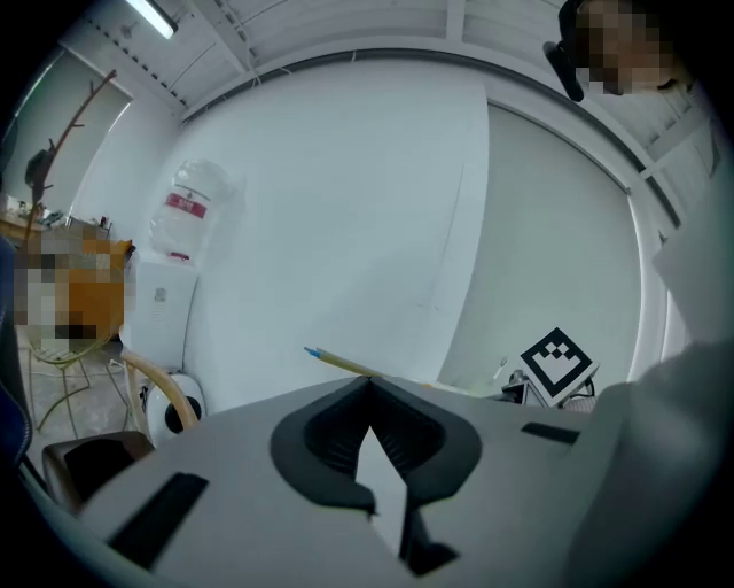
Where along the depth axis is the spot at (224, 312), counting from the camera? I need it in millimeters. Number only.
586
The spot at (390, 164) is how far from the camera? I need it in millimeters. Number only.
535
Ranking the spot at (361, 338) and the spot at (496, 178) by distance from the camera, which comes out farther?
spot at (496, 178)
